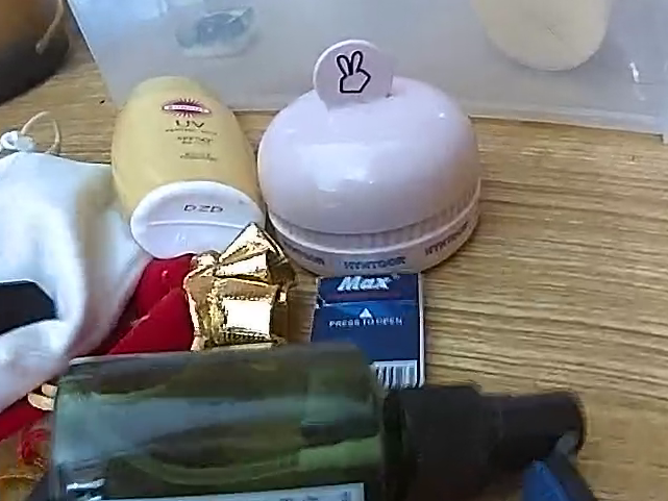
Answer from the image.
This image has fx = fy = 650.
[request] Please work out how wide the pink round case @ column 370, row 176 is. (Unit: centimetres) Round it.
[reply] roughly 6 centimetres
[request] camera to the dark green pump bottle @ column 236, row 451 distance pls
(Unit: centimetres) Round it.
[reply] About 10 centimetres from the camera.
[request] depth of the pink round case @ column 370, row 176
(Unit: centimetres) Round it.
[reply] The camera is 15 centimetres from the pink round case @ column 370, row 176.
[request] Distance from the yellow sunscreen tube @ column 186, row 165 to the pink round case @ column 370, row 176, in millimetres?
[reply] It's about 55 millimetres.
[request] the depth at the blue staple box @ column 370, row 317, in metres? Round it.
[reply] 0.16 metres from the camera.
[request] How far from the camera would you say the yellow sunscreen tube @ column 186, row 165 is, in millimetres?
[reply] Close to 177 millimetres.
